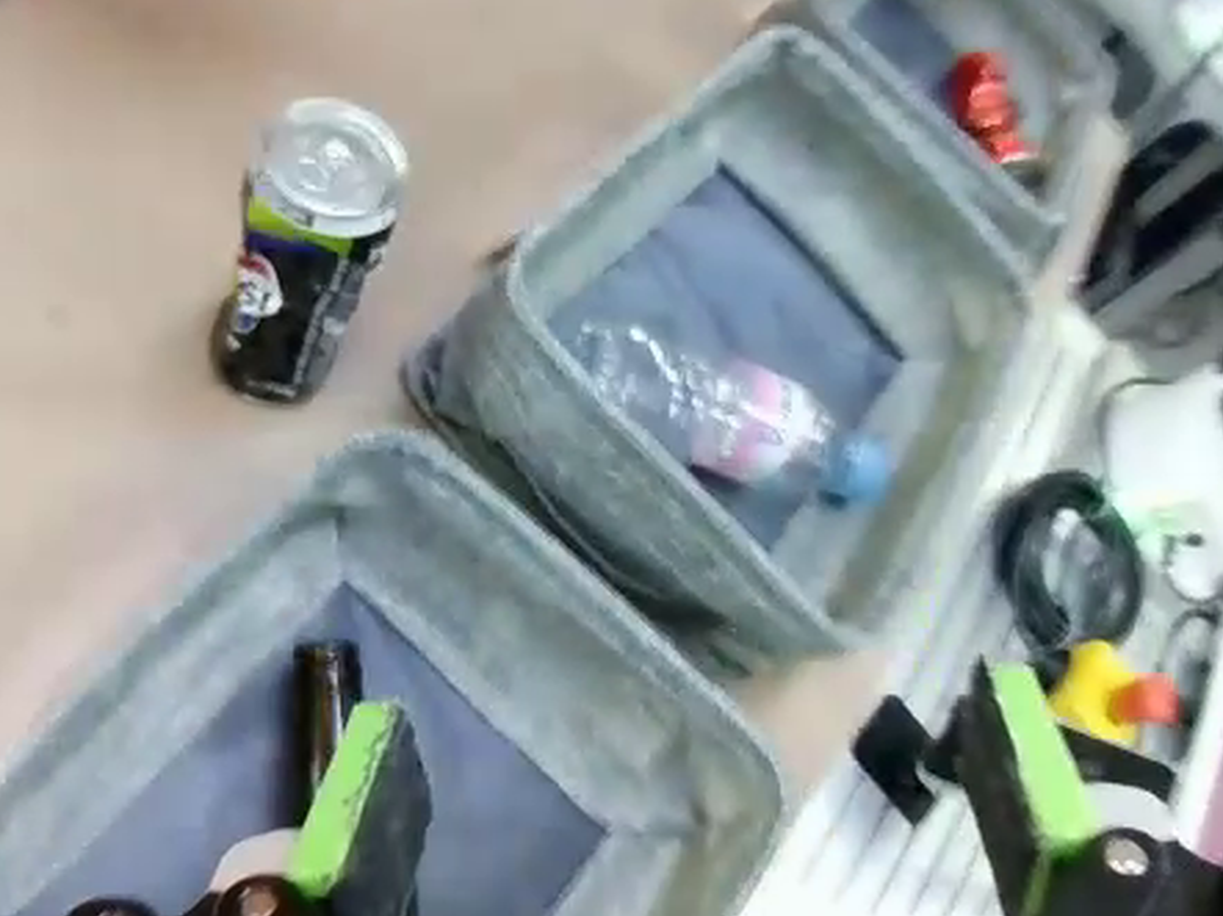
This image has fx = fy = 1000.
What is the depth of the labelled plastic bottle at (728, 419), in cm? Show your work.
Physical span ≈ 5.4 cm
Edges: (711, 471), (747, 363)
Span in pixels = √((747 - 711)² + (471 - 363)²) = 114 px
Distance = focal length × physical span / span in pixels = 1000 × 5.4 / 114 = 47.4 cm
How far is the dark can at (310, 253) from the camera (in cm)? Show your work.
Physical span ≈ 4.8 cm
Edges: (244, 231), (370, 273)
Span in pixels = √((370 - 244)² + (273 - 231)²) = 133 px
Distance = focal length × physical span / span in pixels = 1000 × 4.8 / 133 = 36.1 cm
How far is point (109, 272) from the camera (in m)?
0.430
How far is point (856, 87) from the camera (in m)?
0.514
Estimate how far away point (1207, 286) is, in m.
1.964
